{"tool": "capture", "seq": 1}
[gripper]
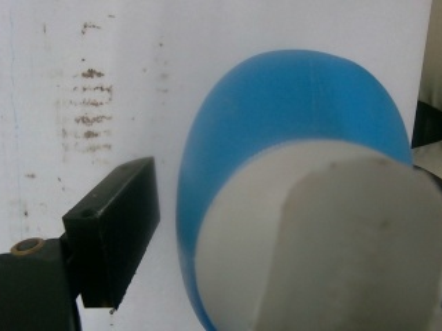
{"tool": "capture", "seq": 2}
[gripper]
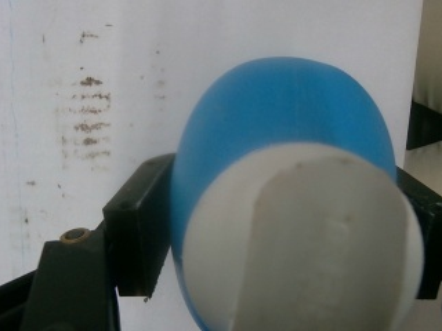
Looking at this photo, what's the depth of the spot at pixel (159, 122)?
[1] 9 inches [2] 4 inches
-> 1
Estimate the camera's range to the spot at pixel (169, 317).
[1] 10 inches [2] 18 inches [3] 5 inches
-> 1
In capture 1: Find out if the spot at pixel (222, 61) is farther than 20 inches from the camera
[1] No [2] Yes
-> 1
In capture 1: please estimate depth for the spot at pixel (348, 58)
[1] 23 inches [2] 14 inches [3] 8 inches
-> 3
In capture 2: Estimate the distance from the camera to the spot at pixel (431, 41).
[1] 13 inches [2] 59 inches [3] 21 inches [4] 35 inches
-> 1
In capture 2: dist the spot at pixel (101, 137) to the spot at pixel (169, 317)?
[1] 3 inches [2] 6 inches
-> 2
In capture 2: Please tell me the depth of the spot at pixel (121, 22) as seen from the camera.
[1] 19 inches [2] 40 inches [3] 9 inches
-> 3
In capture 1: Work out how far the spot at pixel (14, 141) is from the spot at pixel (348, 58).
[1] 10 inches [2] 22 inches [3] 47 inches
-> 1
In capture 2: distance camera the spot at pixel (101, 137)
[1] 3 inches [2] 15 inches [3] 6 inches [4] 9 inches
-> 4
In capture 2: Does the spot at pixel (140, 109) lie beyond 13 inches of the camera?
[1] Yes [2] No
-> 2
